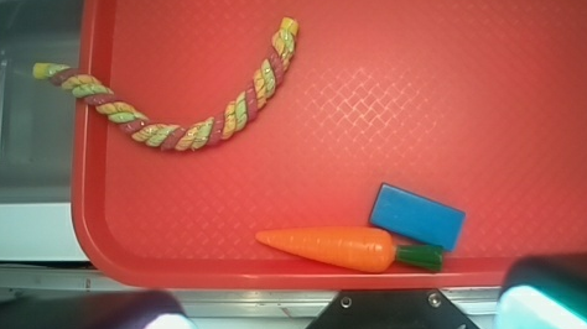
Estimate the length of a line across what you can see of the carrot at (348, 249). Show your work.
Real size ≈ 11.0 cm
Edge pixels: (278, 249), (440, 249)
Apparent size = 440 - 278 = 162 px
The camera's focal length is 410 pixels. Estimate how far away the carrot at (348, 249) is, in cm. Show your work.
Depth = focal length × real size / apparent size = 410 × 11.0 / 162 = 27.8 cm
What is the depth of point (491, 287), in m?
0.286
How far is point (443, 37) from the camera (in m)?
0.305
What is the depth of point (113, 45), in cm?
29.9
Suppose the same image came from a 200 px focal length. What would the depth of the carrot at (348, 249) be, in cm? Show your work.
Depth = focal length × real size / apparent size = 200 × 11.0 / 162 = 13.6 cm
